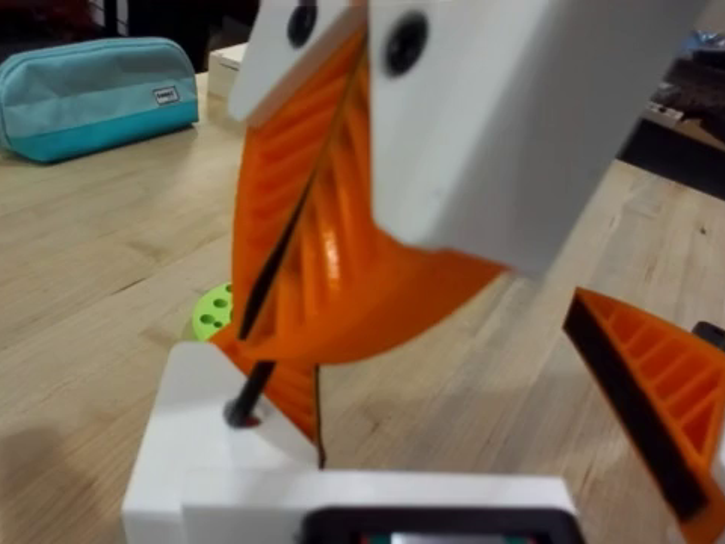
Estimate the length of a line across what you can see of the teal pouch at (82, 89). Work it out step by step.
Physical span ~ 10.0 cm
Endpoints: (75, 44), (93, 151)
Apparent span = sqrt((93 - 75)**2 + (151 - 44)**2) = 109 px
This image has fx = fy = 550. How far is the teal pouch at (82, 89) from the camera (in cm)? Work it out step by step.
Depth = focal length * physical span / apparent span = 550 * 10.0 / 109 = 50.5 cm
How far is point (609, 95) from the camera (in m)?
0.06
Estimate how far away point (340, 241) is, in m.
0.09
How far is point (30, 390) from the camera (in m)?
0.33
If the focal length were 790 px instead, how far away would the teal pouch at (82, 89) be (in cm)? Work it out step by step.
Depth = focal length * physical span / apparent span = 790 * 10.0 / 109 = 72.5 cm
